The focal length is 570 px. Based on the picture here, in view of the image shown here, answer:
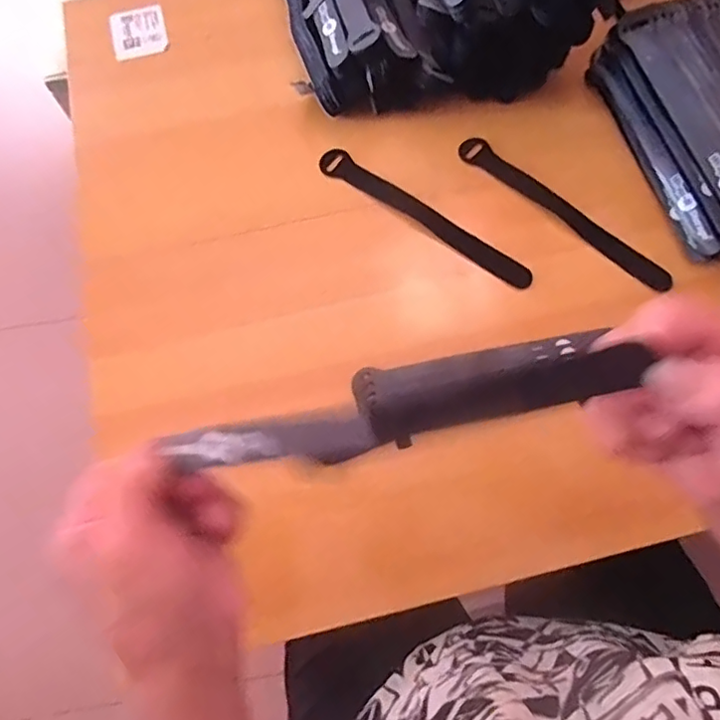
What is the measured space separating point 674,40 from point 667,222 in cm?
13.6

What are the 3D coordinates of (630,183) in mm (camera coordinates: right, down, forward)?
(224, -146, 469)

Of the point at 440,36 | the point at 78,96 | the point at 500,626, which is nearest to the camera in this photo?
the point at 500,626

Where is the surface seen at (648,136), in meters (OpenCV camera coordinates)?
(0.228, -0.176, 0.448)

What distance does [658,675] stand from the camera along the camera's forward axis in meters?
0.240

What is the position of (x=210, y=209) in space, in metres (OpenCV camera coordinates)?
(-0.122, -0.123, 0.461)

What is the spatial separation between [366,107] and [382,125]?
20 mm

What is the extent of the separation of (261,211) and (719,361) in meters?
0.352

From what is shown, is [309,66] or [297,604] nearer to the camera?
[297,604]

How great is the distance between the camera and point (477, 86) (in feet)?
1.546

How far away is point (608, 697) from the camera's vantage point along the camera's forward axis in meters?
0.250

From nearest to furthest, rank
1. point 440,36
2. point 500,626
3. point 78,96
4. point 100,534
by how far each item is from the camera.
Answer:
point 100,534
point 500,626
point 440,36
point 78,96

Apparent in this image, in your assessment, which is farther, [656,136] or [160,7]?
[160,7]

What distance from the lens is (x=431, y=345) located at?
0.431 meters

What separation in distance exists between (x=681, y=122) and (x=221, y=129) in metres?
0.366

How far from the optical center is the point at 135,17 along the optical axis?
1.751 ft

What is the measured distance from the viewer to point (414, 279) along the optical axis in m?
0.444

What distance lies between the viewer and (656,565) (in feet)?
1.680

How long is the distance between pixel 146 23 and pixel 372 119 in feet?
0.794

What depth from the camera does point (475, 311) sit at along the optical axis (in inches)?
17.03

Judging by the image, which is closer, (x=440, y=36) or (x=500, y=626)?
(x=500, y=626)

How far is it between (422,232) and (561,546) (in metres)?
0.252

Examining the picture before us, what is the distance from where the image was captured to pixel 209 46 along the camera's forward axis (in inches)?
20.50
